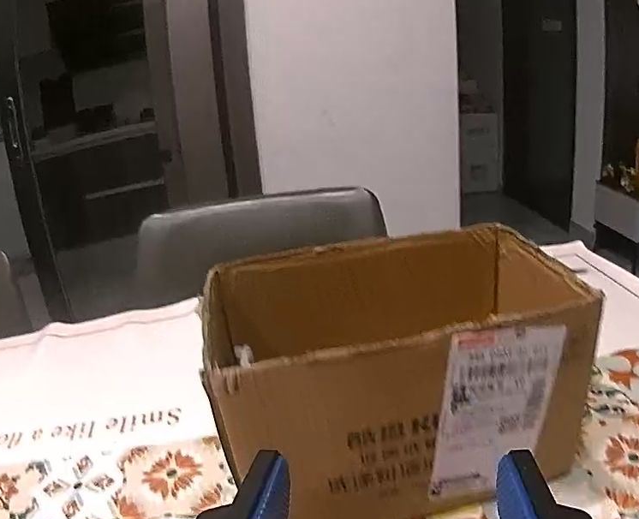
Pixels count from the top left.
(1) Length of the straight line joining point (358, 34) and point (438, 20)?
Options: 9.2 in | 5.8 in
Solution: 9.2 in
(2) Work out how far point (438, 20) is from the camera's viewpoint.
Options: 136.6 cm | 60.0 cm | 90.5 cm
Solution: 136.6 cm
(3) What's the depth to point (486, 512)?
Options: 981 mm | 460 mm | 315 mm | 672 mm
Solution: 315 mm
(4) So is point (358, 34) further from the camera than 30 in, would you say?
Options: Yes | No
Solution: Yes
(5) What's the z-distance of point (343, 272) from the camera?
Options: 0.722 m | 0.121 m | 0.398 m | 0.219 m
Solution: 0.398 m
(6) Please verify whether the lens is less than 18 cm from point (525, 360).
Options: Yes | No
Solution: No
